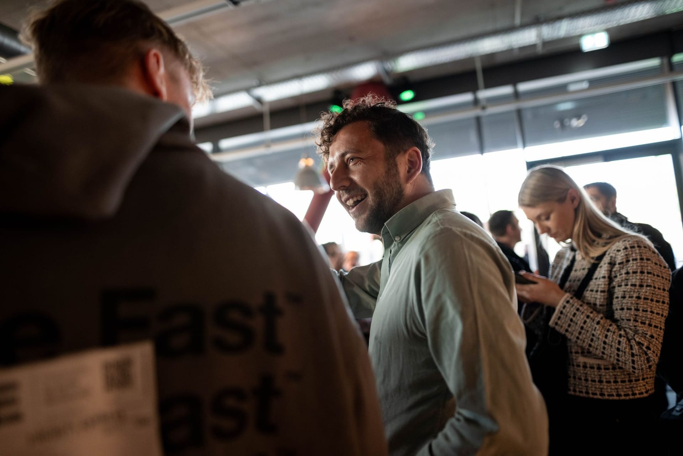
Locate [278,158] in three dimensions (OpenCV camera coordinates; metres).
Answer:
(-1.19, -1.30, 7.99)

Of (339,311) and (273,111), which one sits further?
(273,111)

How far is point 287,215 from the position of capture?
571mm

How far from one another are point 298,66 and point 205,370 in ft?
19.2

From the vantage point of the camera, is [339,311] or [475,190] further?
[475,190]

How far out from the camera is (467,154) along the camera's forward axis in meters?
6.60

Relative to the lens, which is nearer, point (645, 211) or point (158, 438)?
point (158, 438)

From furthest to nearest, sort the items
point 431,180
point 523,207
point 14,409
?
point 523,207
point 431,180
point 14,409

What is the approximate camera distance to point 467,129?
659cm

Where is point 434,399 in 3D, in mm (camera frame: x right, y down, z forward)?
(227, 416, 1033)

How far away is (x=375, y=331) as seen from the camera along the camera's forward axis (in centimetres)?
117

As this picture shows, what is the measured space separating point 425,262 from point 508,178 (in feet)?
18.7

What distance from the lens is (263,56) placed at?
5.43 metres

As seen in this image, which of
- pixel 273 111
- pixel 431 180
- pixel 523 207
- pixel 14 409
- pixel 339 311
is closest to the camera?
pixel 14 409

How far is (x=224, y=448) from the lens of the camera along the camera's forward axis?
0.45 metres

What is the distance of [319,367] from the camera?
0.52 metres

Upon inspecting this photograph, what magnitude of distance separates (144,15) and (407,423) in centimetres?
101

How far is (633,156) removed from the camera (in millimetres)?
5371

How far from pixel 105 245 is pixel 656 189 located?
635 cm

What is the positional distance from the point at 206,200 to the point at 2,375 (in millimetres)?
241

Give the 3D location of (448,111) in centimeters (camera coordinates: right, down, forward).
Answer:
(166, -181, 661)

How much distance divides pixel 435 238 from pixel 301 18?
14.1ft

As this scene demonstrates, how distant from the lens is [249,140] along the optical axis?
7.66m
